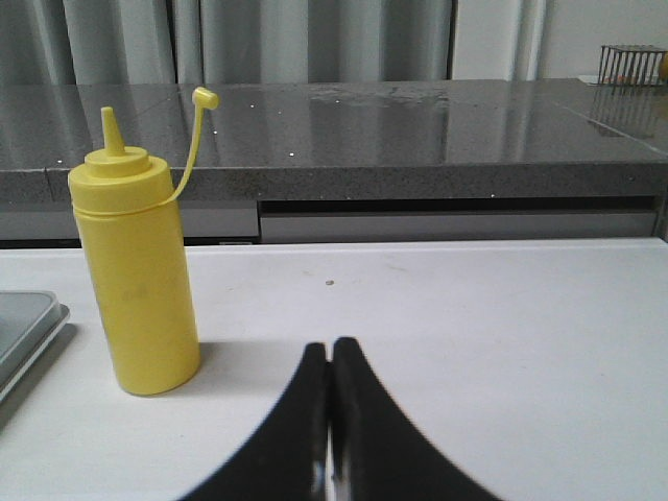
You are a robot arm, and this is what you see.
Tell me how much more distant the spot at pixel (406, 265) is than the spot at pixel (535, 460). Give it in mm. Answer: 231 mm
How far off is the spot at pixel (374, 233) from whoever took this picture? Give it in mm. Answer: 609 mm
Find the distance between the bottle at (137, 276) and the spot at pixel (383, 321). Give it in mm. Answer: 216 mm
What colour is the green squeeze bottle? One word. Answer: Yellow
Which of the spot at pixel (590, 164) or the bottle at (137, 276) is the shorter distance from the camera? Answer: the bottle at (137, 276)
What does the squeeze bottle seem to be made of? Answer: It seems to be made of plastic.
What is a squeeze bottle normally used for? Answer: It is normally used for dispensing sauces such as mustard.
